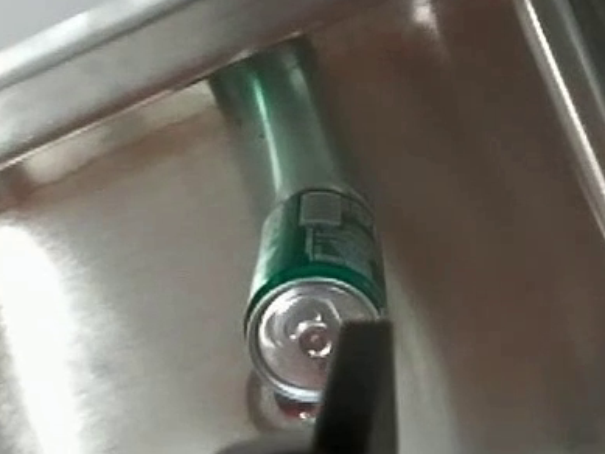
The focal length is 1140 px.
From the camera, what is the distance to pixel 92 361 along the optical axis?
1.827 feet

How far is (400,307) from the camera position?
54.2cm

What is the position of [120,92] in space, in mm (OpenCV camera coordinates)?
(-60, -45, 400)

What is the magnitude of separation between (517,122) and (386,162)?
6.2 centimetres

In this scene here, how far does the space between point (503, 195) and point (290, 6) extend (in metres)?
0.172

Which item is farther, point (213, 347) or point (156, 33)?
point (213, 347)

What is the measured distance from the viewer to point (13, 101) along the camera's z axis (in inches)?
15.85

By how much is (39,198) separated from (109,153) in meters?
0.038

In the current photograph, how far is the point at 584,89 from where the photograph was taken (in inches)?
19.20

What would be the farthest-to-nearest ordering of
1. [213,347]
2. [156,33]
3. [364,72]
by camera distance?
1. [213,347]
2. [364,72]
3. [156,33]

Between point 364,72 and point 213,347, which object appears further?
point 213,347

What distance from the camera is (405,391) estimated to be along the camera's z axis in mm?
557

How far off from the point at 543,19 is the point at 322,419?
382mm

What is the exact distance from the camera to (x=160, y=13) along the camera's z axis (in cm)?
38.9

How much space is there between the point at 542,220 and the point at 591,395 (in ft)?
0.321

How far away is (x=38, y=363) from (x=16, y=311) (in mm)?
27

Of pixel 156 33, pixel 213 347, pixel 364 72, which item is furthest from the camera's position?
pixel 213 347

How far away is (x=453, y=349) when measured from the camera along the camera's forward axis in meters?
0.548

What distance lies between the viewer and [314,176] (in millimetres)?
521

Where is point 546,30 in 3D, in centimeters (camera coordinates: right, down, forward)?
(10.5, -8.5, 48.3)

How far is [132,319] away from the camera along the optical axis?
54.9cm

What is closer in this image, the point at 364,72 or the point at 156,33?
the point at 156,33

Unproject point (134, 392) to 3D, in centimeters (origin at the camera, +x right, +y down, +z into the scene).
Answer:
(-7.8, 7.9, 56.2)
